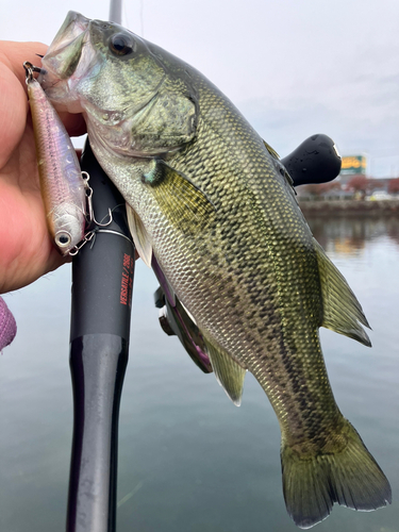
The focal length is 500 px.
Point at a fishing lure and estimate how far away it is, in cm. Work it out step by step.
Position in the image: (57, 170)
Edges: (28, 62), (72, 253)
Apparent size = √((72 - 28)² + (253 - 62)²) = 196 px
Actual size ≈ 8.7 cm
Depth = focal length × actual size / apparent size = 500 × 8.7 / 196 = 22.2 cm
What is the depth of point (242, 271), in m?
0.243
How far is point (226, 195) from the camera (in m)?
0.247
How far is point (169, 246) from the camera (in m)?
0.242
